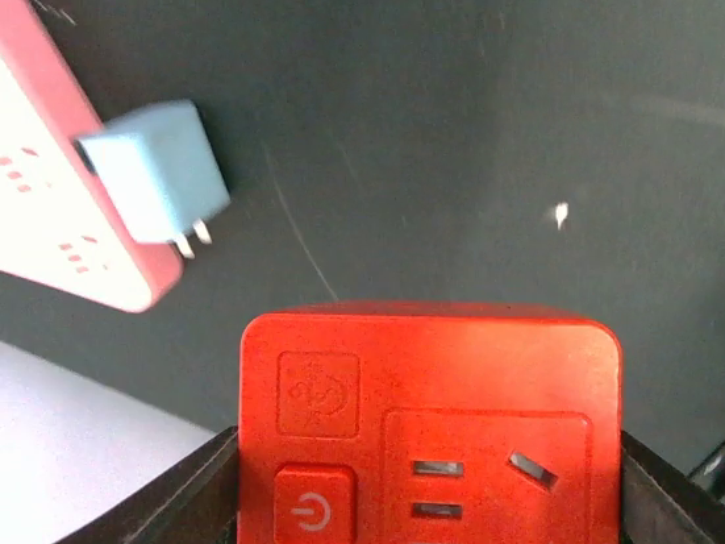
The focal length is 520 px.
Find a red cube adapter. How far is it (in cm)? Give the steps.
Position in the image: (428, 443)
Edge pixels: (240, 445), (619, 445)
Span in the image = 619 − 240 = 379 px
Real span ≈ 5.8 cm
Depth = focal length × real span / span in the image = 520 × 5.8 / 379 = 8.0 cm
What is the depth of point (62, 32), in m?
0.210
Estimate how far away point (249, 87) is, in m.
0.200
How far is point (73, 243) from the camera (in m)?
0.231
